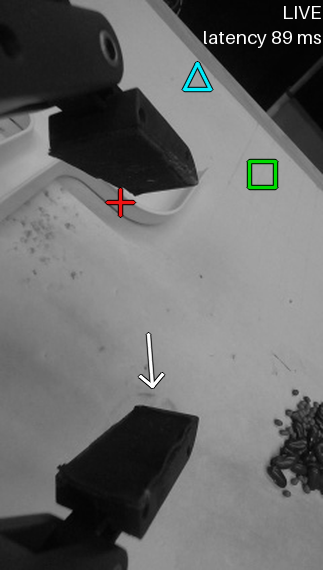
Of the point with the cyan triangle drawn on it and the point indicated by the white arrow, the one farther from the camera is the point with the cyan triangle drawn on it.
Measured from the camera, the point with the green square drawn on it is 34 centimetres away.
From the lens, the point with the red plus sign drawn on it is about 19 centimetres away.
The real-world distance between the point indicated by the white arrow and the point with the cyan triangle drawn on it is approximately 35 centimetres.
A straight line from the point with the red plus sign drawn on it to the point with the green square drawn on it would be 21 centimetres long.
